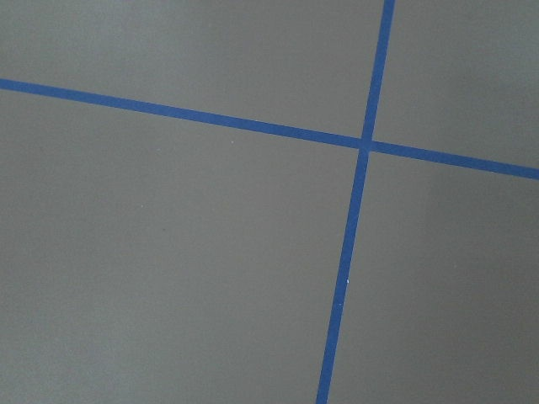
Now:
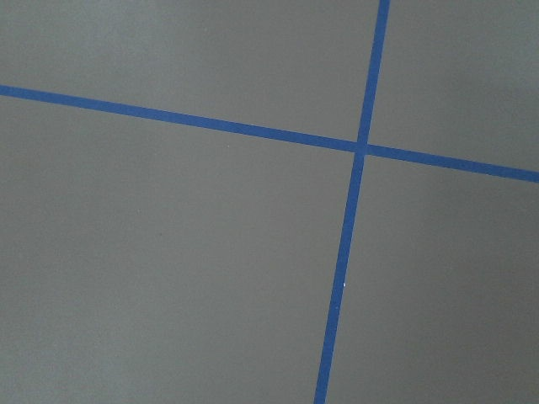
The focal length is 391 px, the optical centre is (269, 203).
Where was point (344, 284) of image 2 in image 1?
[348, 281]
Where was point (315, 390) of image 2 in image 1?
[317, 386]
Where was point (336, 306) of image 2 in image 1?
[339, 303]
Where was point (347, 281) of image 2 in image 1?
[350, 278]
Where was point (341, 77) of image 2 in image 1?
[346, 73]
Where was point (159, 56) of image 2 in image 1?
[163, 51]
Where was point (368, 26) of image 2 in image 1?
[373, 22]
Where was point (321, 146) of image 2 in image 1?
[325, 142]
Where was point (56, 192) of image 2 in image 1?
[59, 186]
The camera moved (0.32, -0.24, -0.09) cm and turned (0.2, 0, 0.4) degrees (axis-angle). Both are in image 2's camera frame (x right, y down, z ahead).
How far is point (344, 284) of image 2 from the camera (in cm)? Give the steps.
Match in image 1: (348, 281)
Lens distortion: small
With the camera's turn undone = (348, 281) rotated by (-0.2, 0, -0.4) degrees = (349, 282)
Parallax in x = 349 − 344 = 5 px, too small to triangulate
Estimated depth ≈ 36.1 cm
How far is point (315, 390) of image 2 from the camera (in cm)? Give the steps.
Match in image 1: (317, 386)
Lens distortion: small
With the camera's turn undone = (317, 386) rotated by (-0.2, 0, -0.4) degrees = (318, 387)
Parallax in x = 318 − 315 = 3 px, too small to triangulate
Estimated depth ≈ 35.7 cm
